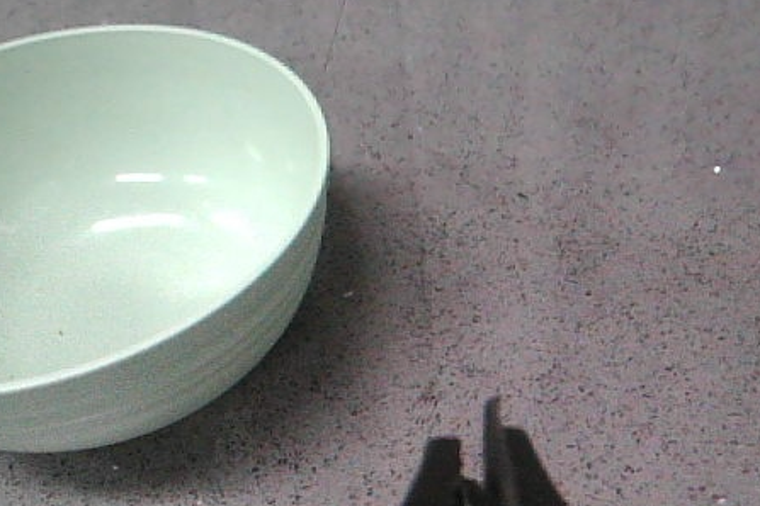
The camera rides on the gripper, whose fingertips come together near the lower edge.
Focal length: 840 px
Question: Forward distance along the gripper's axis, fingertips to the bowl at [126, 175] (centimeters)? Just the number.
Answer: 28.8

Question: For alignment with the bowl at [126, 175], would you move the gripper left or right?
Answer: left

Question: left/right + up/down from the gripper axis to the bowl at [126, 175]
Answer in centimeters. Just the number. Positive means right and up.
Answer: -16.4, -2.6

